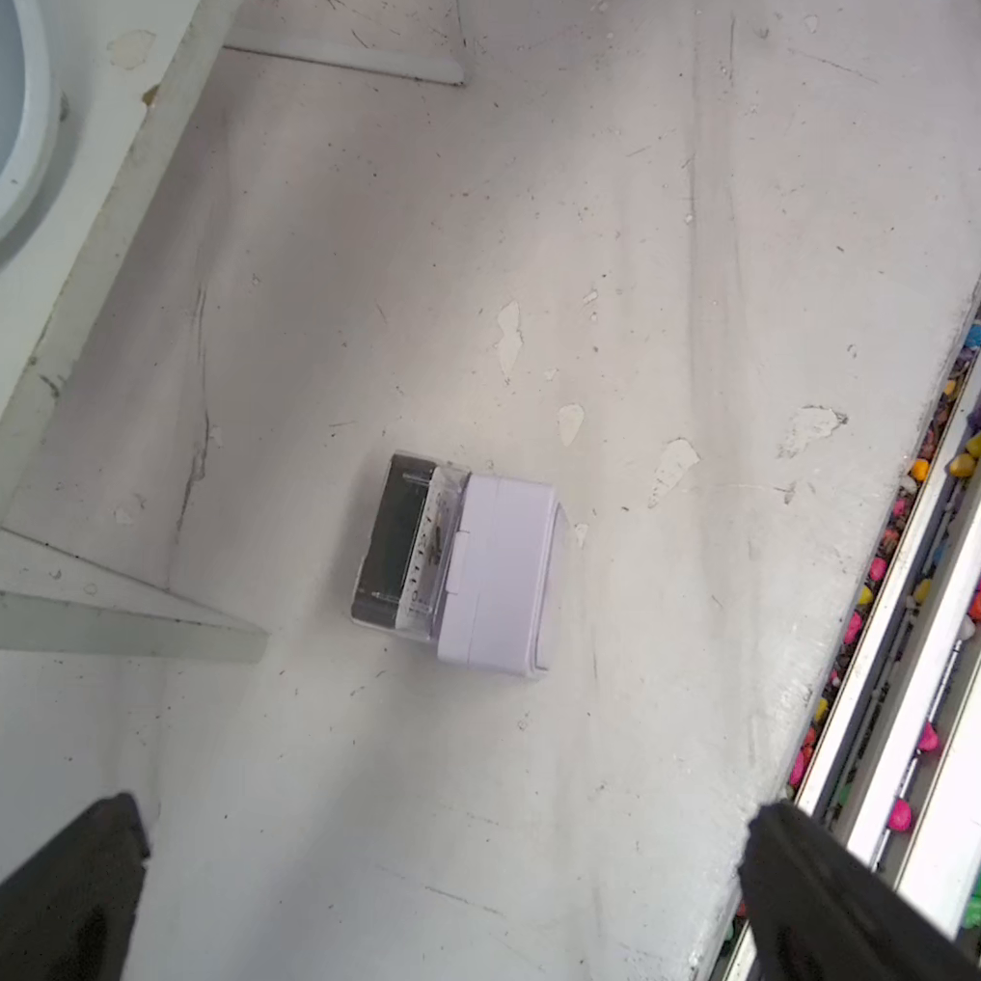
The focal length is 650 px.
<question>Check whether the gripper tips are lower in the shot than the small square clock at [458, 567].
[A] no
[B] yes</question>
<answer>B</answer>
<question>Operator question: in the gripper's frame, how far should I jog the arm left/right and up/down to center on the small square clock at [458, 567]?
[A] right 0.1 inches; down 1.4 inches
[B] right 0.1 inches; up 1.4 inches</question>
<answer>A</answer>
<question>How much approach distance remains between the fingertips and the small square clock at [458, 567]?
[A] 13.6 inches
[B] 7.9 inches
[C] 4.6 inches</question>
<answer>C</answer>
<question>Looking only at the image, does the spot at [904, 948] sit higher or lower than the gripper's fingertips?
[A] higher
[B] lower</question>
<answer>B</answer>
